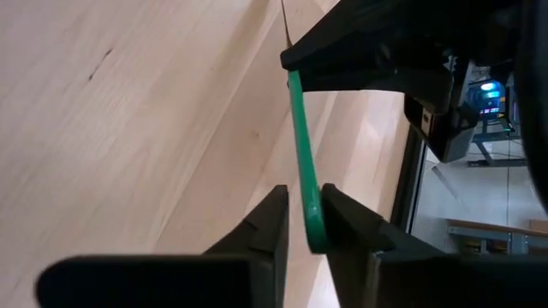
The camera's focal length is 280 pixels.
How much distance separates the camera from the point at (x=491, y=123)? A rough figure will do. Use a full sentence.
Along the camera's viewing axis, the point at (x=491, y=123) is 251 centimeters out.
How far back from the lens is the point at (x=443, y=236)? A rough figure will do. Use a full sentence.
From the viewpoint of this photo, the point at (x=443, y=236) is 251 centimeters away.
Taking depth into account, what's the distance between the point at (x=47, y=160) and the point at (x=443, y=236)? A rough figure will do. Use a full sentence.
The vector from the point at (x=47, y=160) to the point at (x=443, y=236) has a length of 300 centimeters.
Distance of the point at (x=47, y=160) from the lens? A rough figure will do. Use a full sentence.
The distance from the camera to the point at (x=47, y=160) is 13 centimeters.
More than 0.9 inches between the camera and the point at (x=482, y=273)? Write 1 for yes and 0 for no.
1
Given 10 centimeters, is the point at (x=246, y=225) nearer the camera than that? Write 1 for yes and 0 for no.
1
